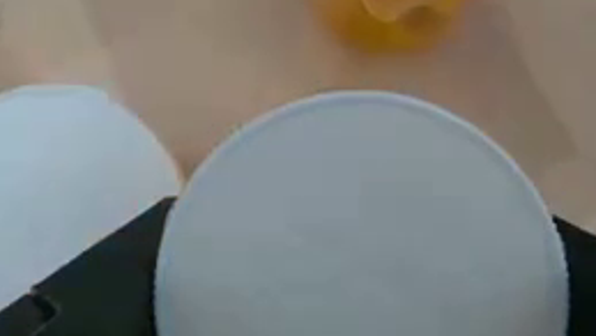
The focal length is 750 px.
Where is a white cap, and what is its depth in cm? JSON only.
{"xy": [364, 263], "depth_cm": 8.3}
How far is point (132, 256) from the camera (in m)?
0.083
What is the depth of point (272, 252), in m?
0.083
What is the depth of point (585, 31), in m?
0.185
